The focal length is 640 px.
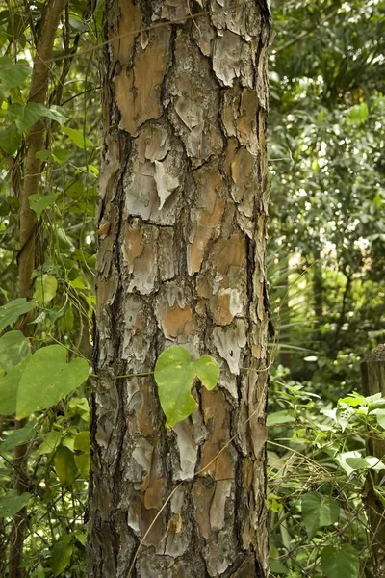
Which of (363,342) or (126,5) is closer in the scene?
(126,5)

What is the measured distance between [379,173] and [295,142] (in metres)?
0.84

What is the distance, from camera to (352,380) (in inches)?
177

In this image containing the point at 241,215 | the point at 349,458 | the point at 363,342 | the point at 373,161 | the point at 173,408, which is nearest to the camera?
the point at 173,408

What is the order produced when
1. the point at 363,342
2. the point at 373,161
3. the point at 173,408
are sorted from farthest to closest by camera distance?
the point at 363,342 → the point at 373,161 → the point at 173,408

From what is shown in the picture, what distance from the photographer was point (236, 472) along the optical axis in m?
1.03

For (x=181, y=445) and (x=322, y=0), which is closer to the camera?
(x=181, y=445)

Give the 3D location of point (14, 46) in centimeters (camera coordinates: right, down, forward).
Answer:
(-38, -51, 136)

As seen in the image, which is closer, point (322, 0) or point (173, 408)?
point (173, 408)

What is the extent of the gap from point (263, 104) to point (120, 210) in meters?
0.30

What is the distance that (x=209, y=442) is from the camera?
999 mm

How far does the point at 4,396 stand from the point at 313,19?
4.01 metres

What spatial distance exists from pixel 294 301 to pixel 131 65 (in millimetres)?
4998

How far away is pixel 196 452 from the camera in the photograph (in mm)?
994

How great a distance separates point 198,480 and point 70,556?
55 cm

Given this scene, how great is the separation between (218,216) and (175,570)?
1.80 ft

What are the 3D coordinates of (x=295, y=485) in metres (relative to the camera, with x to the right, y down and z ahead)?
(0.22, 0.41, 1.36)

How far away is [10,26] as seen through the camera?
1.46 metres

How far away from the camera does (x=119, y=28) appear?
1060mm

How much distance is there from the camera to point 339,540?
1.34m

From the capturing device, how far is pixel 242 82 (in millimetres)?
1041

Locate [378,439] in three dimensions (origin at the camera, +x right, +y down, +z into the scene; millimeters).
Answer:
(380, 307, 1314)

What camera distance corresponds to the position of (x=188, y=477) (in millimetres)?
986
